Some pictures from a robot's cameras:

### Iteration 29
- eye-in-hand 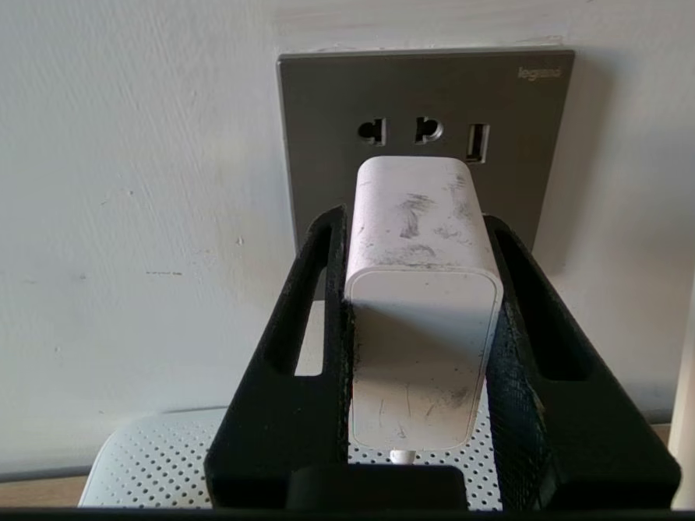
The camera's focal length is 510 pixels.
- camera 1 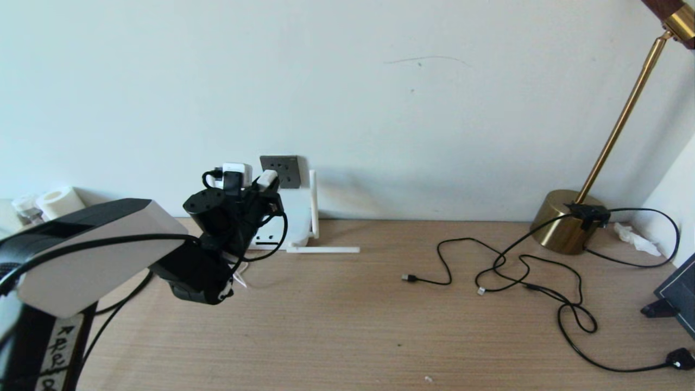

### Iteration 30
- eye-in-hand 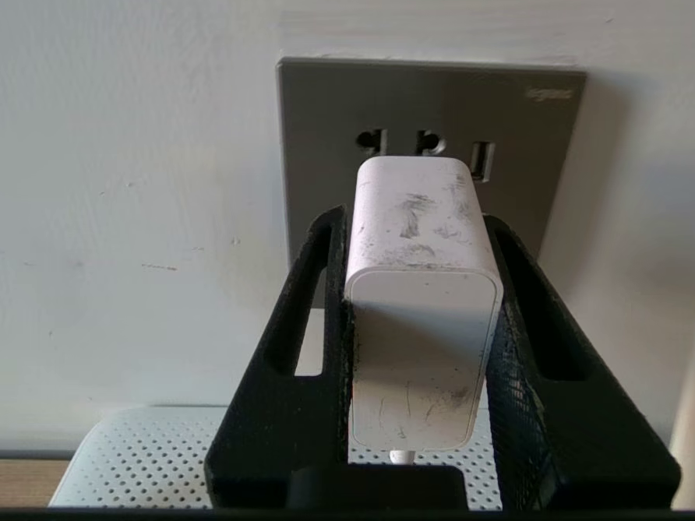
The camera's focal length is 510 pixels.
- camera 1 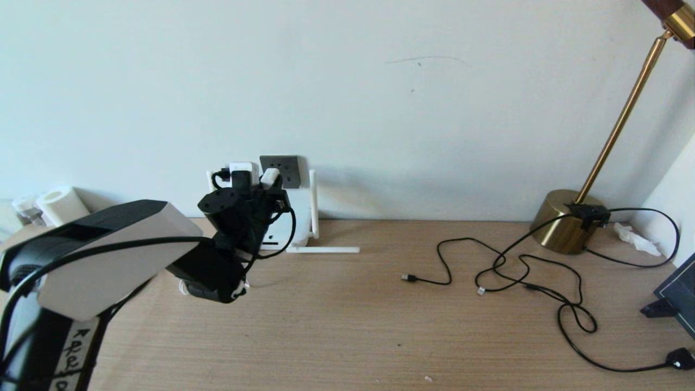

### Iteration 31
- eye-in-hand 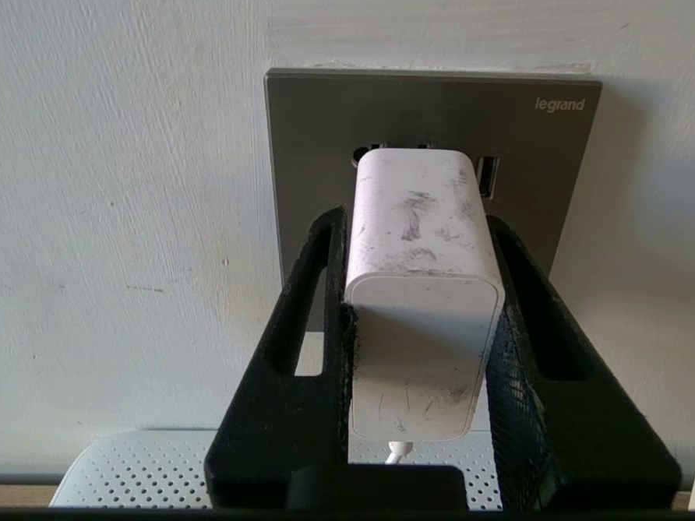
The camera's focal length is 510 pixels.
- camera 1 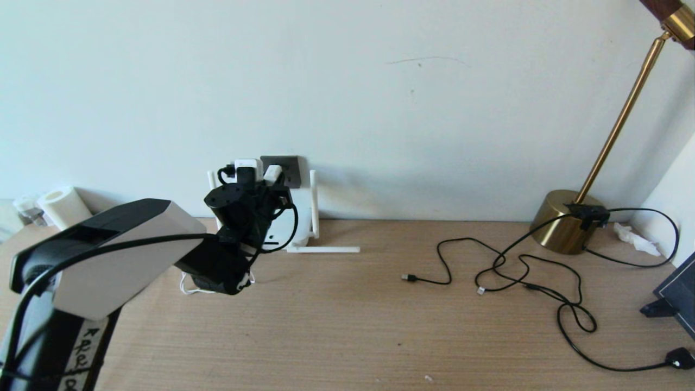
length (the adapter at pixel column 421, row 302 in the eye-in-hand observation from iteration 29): 7 centimetres
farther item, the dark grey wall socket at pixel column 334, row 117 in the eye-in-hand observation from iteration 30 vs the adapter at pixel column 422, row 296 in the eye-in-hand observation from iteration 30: the dark grey wall socket
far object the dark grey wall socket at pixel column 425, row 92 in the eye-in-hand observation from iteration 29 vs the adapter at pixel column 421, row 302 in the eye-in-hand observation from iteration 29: the dark grey wall socket
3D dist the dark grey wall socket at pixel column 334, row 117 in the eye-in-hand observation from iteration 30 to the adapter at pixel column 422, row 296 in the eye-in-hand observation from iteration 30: 8 centimetres
